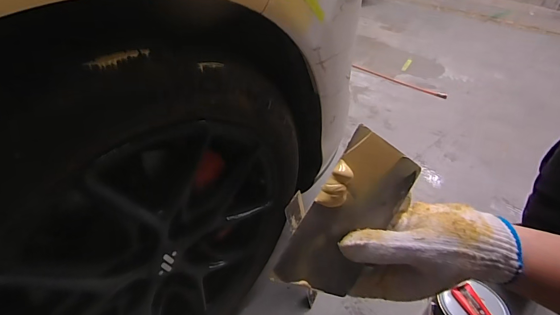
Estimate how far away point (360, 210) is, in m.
0.27
